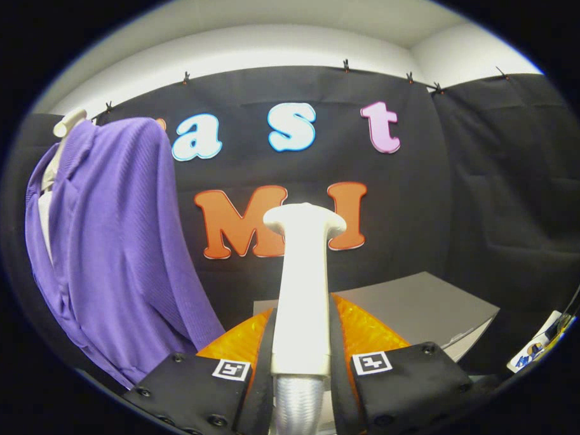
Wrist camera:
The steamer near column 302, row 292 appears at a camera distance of 4.6 inches.
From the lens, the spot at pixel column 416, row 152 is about 32.4 inches away.
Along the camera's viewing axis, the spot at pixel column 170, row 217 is 7.7 inches out.
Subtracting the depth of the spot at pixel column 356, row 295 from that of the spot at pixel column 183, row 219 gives 12.9 inches.
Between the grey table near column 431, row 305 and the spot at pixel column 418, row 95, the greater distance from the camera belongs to the spot at pixel column 418, row 95.
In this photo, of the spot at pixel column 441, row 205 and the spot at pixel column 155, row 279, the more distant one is the spot at pixel column 441, row 205.
